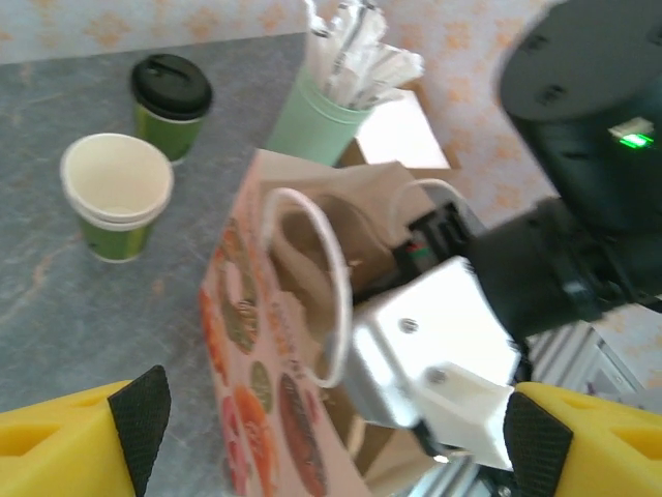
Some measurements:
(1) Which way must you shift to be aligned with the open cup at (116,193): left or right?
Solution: Left.
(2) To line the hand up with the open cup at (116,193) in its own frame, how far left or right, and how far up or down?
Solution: Left 23 cm, down 6 cm.
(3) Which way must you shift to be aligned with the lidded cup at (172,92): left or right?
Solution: Left.
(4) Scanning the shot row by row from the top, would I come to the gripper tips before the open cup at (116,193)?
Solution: Nope.
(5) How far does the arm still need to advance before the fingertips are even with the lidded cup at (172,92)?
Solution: 39 cm.
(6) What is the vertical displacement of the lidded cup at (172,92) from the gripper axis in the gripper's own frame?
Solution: Up 3 cm.
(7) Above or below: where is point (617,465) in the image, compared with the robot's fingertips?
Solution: Below.
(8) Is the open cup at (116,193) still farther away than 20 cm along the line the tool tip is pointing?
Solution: Yep.
